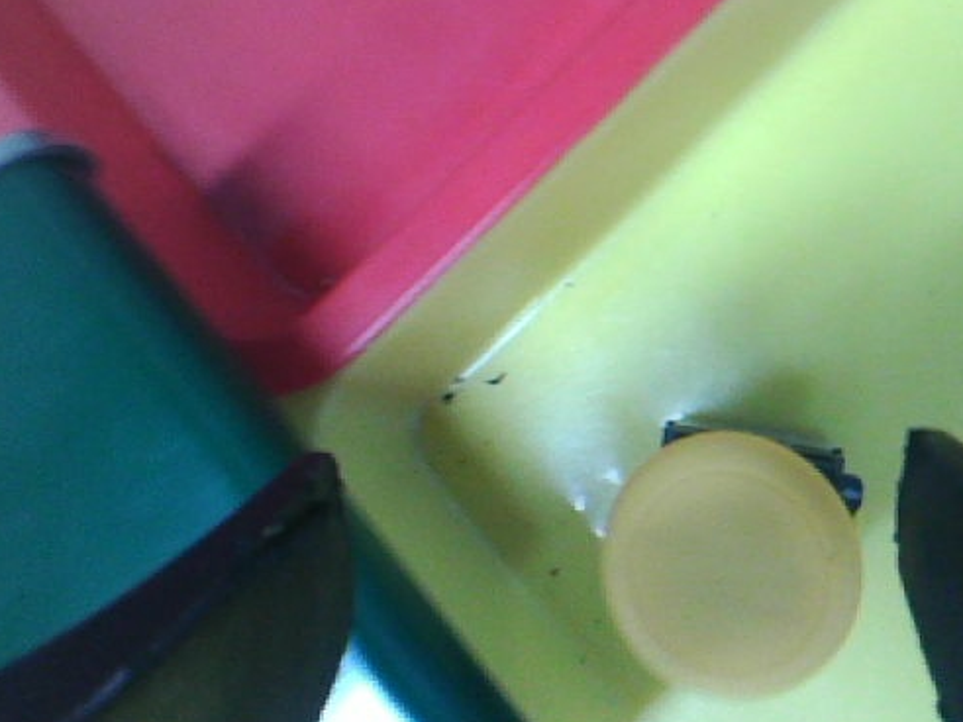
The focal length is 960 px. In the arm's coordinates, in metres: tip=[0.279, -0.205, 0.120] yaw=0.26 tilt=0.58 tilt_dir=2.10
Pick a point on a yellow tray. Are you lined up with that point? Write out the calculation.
Yellow tray: pixel (928, 185)
Where the gripper would land: (669, 503)
Gap right in the image ≈ 0.050 m
Gap up in the image ≈ 0.065 m
Image right, in the arm's axes = (cos(yaw), sin(yaw)) = (cos(0.26), sin(0.26)) = (0.966, 0.257)
Image up, in the arm's axes = (-sin(yaw), cos(yaw)) = (-0.257, 0.966)
Move = gap right × image right + gap up × image up = 0.050 × (0.966, 0.257) + 0.065 × (-0.257, 0.966) = (0.032, 0.076) m
Goal = tip + move = (0.279, -0.205) + (0.032, 0.076) = (0.311, -0.129) m
Distance to move = √(0.032² + 0.076²) = 0.082 m
Lined up (within 0.02 m)? 0.082 ≥ 0.02, so no
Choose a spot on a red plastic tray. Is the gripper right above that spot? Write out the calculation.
Red plastic tray: pixel (324, 28)
Where the gripper would land: (669, 503)
Gap right in the image ≈ -0.095 m
Gap up in the image ≈ 0.115 m
Image right, in the arm's axes = (cos(yaw), sin(yaw)) = (cos(0.26), sin(0.26)) = (0.966, 0.257)
Image up, in the arm's axes = (-sin(yaw), cos(yaw)) = (-0.257, 0.966)
Move = gap right × image right + gap up × image up = -0.095 × (0.966, 0.257) + 0.115 × (-0.257, 0.966) = (-0.121, 0.087) m
Goal = tip + move = (0.279, -0.205) + (-0.121, 0.087) = (0.158, -0.118) m
Distance to move = √((-0.121)² + 0.087²) = 0.149 m
Lined up (within 0.02 m)? 0.149 ≥ 0.02, so no
